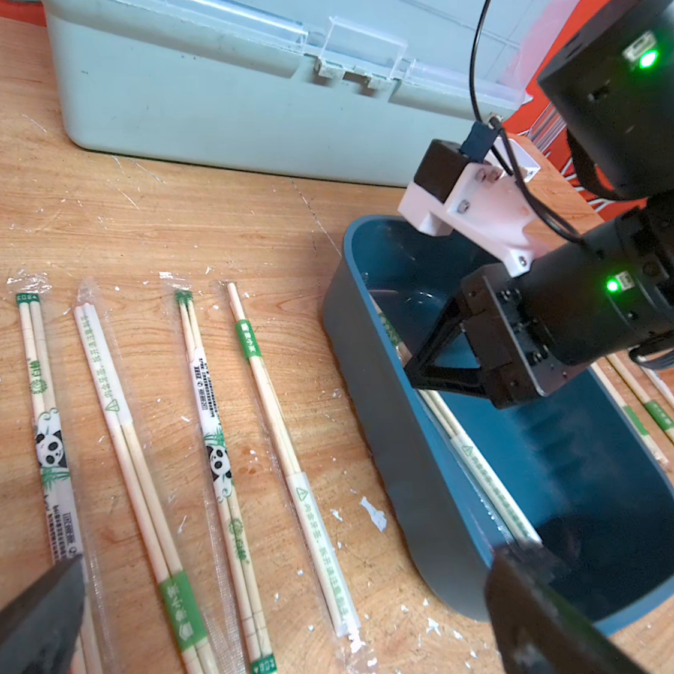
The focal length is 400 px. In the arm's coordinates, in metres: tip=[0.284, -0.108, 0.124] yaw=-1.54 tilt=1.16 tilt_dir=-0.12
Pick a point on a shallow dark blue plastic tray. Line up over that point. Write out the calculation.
Shallow dark blue plastic tray: pixel (589, 486)
Spot straight below the gripper: (201, 625)
Error right in the picture ~ 0.249 m
Error up in the picture ~ 0.080 m
Picture right, in the arm's axes = (cos(yaw), sin(yaw)) = (cos(-1.54), sin(-1.54)) = (0.031, -1.000)
Picture up, in the arm's axes = (-sin(yaw), cos(yaw)) = (1.000, 0.031)
Move = error right * picture right + error up * picture up = 0.249 * (0.031, -1.000) + 0.080 * (1.000, 0.031) = (0.088, -0.247) m
Goal = tip + move = (0.284, -0.108) + (0.088, -0.247) = (0.372, -0.355) m
Length of the move = sqrt(0.088**2 + (-0.247)**2) = 0.262 m
Lined up before the move (within 0.02 m)? 0.262 >= 0.02, so no
